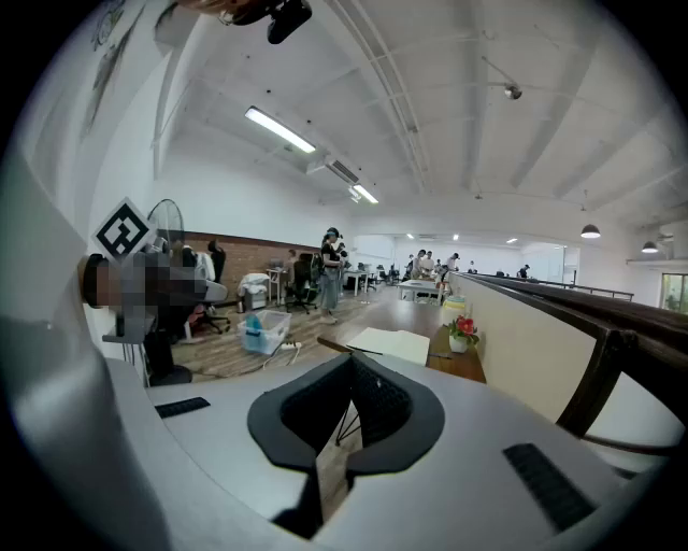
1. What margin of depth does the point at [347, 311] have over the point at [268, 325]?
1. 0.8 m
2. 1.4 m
2
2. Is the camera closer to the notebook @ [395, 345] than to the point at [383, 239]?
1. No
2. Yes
2
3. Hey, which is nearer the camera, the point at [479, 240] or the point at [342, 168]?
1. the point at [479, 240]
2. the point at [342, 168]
2
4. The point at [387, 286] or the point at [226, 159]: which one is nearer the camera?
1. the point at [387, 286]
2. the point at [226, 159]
2
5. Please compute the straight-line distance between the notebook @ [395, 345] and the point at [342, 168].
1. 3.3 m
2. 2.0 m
1
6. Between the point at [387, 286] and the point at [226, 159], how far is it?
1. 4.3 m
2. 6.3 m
2
